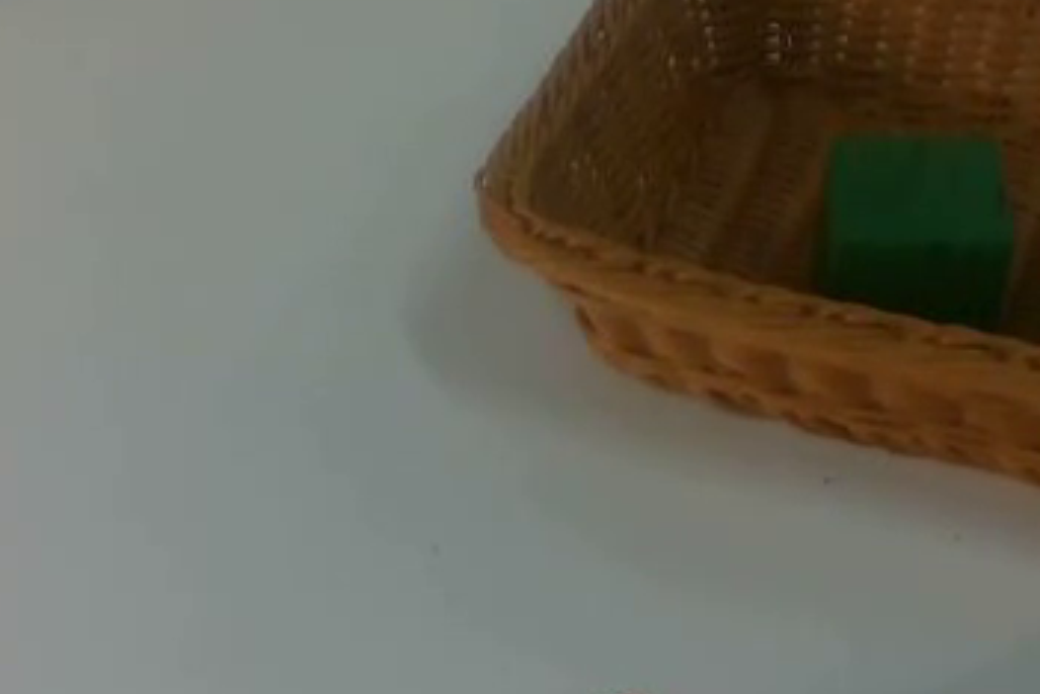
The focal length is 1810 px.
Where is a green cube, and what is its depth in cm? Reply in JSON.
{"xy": [917, 223], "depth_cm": 50.9}
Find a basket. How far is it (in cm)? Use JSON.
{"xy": [765, 31], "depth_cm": 62.7}
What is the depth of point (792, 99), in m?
0.631
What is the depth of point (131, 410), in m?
0.570
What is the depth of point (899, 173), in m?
0.524
